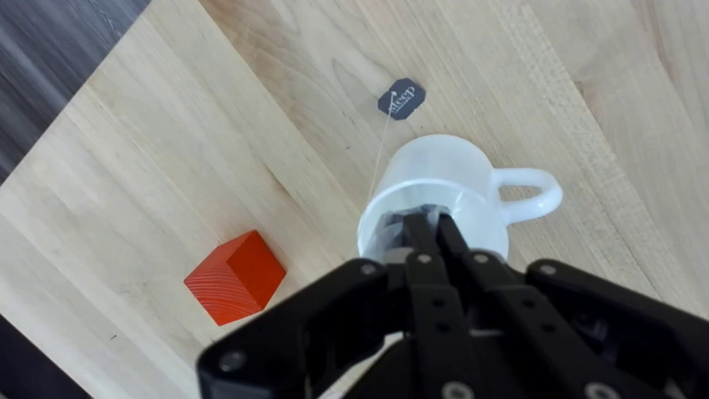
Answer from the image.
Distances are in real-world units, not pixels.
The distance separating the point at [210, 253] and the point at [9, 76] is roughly 165.4 cm.
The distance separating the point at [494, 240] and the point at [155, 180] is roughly 29.1 cm.
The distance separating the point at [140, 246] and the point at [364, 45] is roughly 29.0 cm.
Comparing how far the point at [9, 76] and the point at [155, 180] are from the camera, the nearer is the point at [155, 180].
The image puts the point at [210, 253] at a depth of 36.1 cm.
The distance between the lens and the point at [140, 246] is 39.5 cm.
